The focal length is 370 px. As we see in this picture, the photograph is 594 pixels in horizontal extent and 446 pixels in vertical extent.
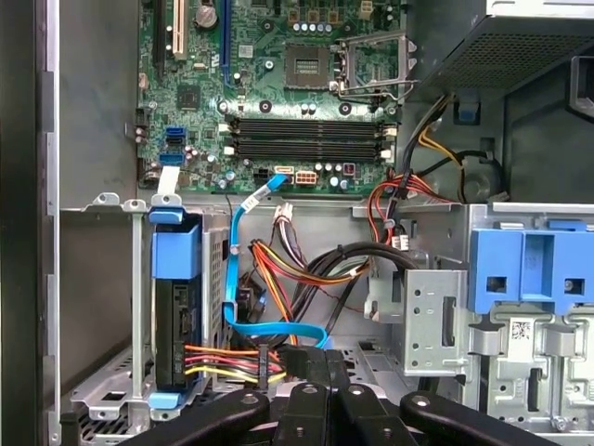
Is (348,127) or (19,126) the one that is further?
(348,127)

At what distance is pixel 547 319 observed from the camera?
20.5 cm

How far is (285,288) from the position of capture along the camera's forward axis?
13.79 inches

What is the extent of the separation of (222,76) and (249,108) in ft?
0.125

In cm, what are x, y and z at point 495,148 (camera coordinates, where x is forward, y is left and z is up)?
(35.3, -19.2, 7.7)

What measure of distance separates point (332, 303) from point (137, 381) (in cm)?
19.6

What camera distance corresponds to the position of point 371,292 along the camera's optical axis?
0.306 metres

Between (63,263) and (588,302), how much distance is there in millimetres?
314

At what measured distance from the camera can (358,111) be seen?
34.2 cm

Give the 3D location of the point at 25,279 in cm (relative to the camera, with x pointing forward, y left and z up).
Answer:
(18.9, 14.1, -2.7)

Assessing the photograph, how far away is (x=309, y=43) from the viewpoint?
33.8 centimetres

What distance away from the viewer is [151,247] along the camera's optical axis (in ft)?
0.693

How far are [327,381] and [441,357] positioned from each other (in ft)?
0.354

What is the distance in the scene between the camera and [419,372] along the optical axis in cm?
20.4

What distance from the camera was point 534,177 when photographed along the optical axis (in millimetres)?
305

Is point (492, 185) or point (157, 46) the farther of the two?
point (492, 185)
